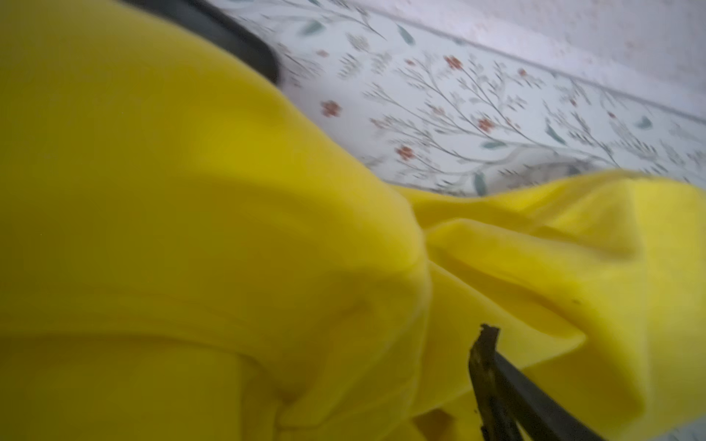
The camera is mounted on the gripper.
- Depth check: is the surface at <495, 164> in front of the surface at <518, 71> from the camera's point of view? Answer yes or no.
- yes
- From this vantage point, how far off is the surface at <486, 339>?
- 9.0 cm
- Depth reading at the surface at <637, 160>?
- 24.8 cm
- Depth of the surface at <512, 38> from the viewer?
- 29.4 cm
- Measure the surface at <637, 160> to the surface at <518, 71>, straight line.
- 14.5 cm
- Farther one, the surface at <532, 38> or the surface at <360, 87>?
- the surface at <532, 38>
